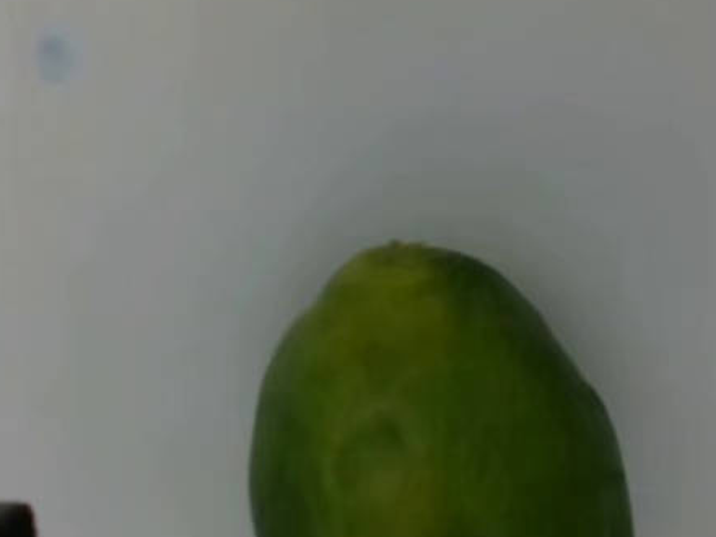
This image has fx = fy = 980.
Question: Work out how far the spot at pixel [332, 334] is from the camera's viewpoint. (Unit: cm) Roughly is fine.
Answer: 15 centimeters

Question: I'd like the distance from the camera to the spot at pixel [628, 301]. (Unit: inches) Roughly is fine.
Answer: 8 inches

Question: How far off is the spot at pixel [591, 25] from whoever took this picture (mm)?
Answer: 188 millimeters

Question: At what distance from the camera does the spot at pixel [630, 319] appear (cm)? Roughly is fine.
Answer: 20 centimeters

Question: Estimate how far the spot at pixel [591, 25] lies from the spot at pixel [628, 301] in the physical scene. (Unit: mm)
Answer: 55 millimeters

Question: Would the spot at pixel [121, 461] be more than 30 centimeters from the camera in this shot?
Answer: no

